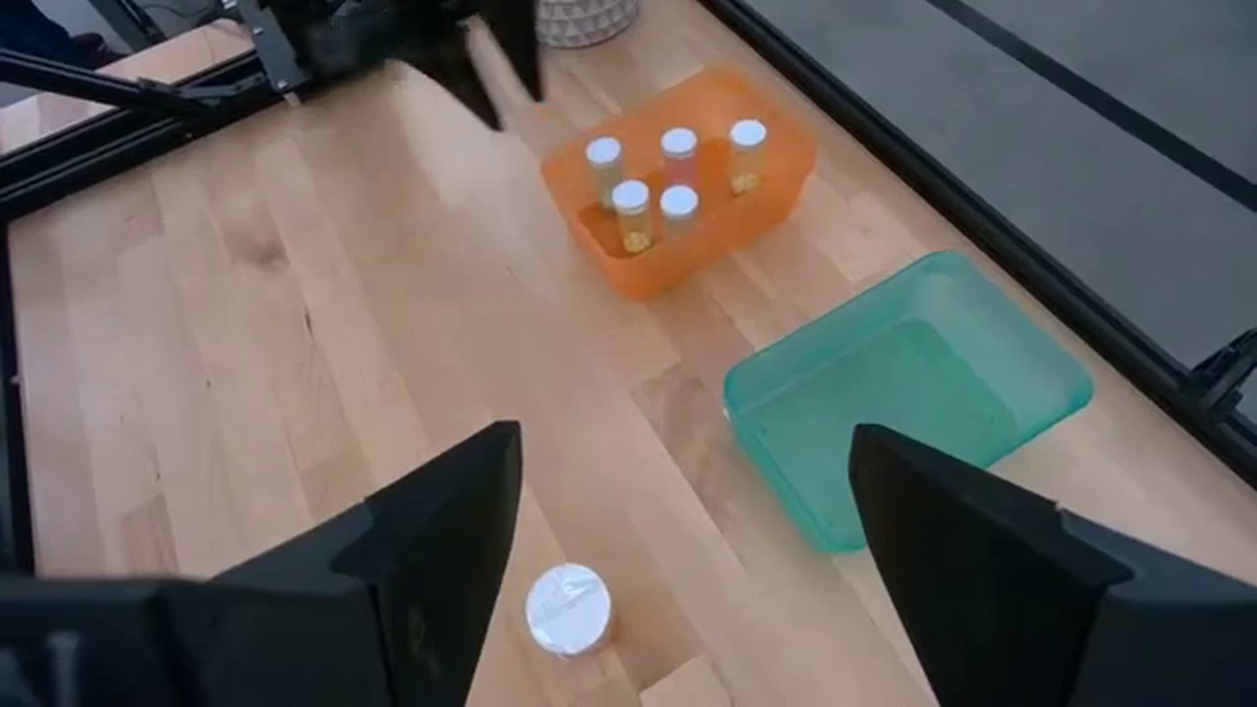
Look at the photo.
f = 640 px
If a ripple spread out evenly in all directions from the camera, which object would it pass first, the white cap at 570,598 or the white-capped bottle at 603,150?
the white cap
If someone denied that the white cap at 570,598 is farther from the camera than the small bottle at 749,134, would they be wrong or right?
right
